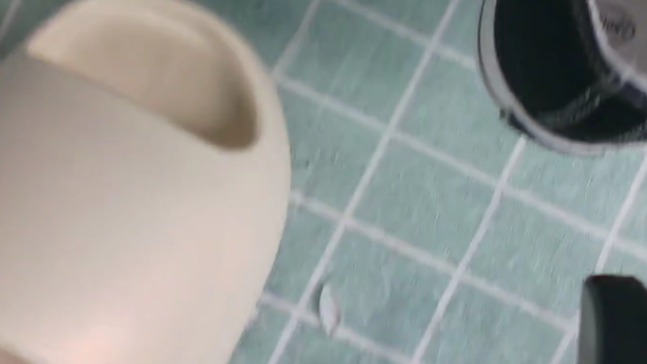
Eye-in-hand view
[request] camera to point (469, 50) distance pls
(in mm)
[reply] About 331 millimetres.
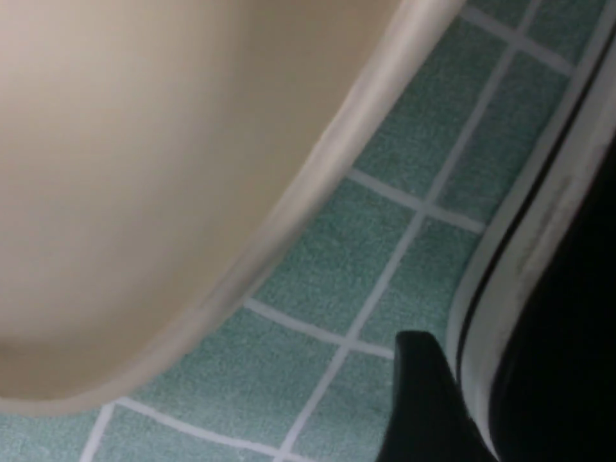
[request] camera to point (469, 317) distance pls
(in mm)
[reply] About 146 millimetres.
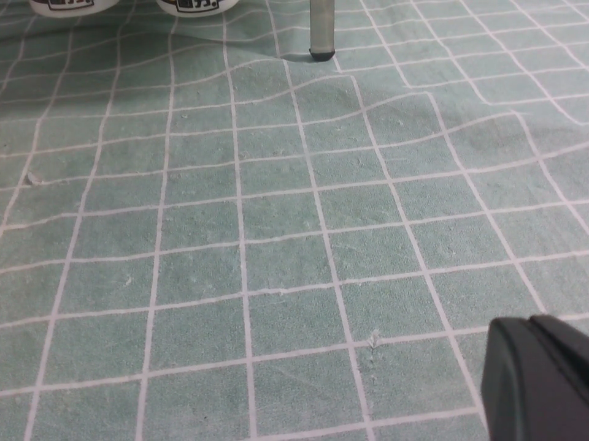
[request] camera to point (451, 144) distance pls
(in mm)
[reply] About 382 millimetres.
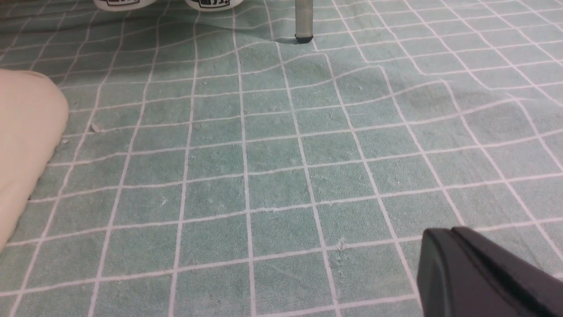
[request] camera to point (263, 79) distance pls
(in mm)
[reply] About 424 millimetres.
